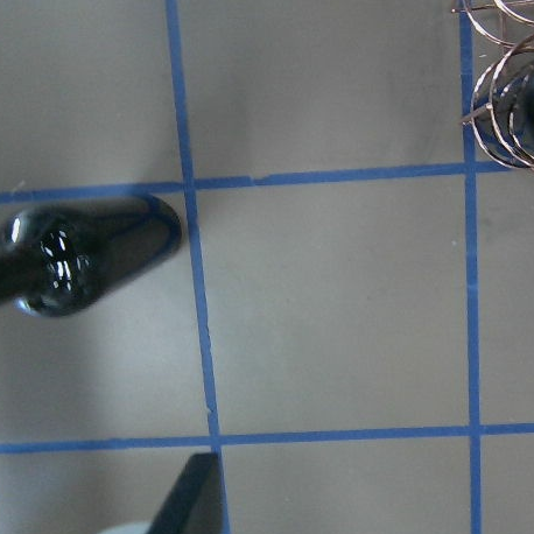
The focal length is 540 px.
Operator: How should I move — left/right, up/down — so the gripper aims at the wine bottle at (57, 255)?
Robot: Left: 17.9 centimeters, up: 4.7 centimeters
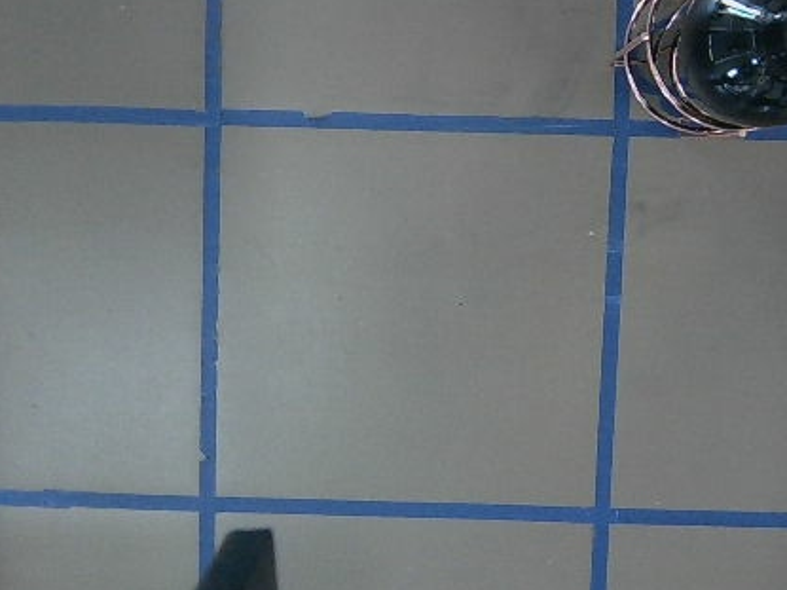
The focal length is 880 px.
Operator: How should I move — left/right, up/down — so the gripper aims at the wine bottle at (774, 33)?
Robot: Right: 10.3 centimeters, up: 11.3 centimeters
